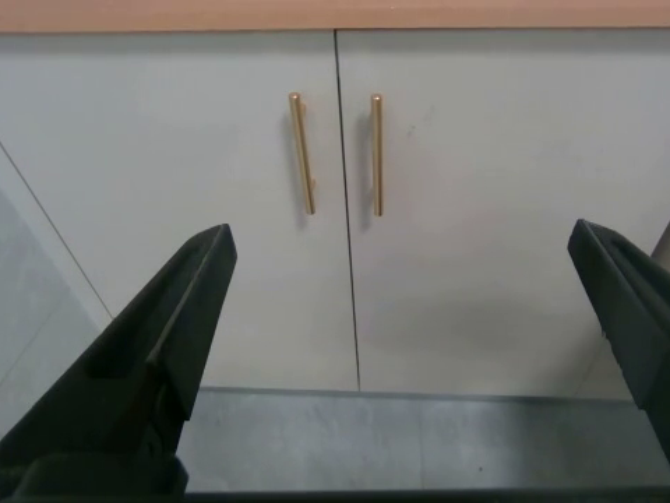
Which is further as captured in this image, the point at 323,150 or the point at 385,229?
the point at 385,229

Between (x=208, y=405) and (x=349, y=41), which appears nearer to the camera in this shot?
(x=349, y=41)

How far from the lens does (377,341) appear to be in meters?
0.74

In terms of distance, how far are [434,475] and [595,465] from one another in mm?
301

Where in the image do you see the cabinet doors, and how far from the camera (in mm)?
(344, 280), 643 mm

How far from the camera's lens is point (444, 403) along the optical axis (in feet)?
3.01

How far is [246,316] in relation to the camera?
0.71 m

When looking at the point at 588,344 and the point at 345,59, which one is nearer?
the point at 345,59

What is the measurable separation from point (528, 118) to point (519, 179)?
0.08 m

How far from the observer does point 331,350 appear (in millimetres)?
763

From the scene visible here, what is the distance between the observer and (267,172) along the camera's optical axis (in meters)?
0.53

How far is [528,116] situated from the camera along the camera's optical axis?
0.45 m

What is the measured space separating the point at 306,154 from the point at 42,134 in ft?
0.95

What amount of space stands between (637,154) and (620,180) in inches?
1.42

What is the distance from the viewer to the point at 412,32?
40.6cm

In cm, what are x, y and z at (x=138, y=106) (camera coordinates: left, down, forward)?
(20.0, -14.8, 48.5)

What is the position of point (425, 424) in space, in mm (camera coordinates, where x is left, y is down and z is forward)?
(-179, 342, 890)

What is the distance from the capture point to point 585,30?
390 mm
